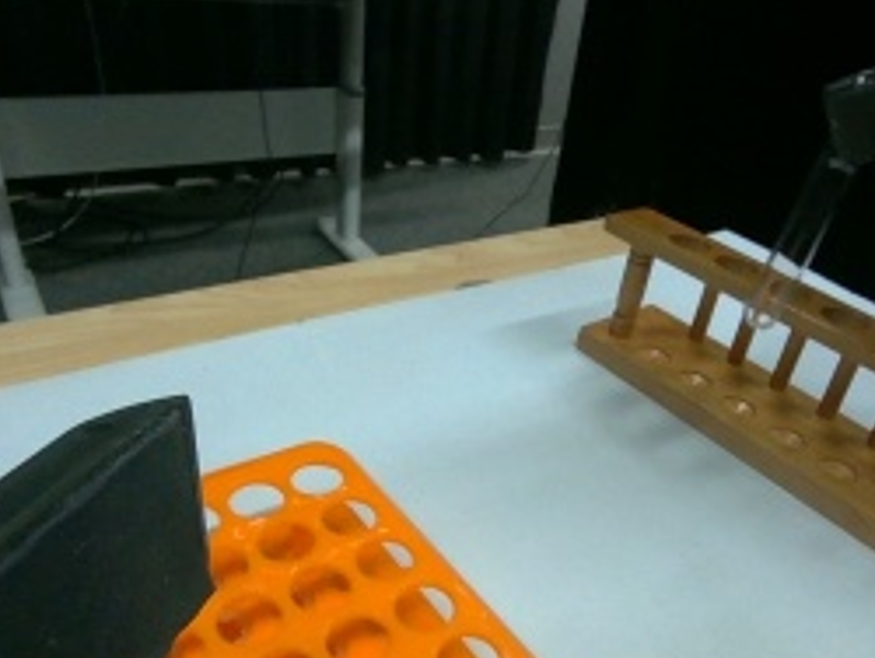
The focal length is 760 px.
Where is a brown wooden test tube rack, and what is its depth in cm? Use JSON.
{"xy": [834, 460], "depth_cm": 37.7}
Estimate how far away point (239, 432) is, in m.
0.357
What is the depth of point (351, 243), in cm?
193.2
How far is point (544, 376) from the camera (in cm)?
43.3
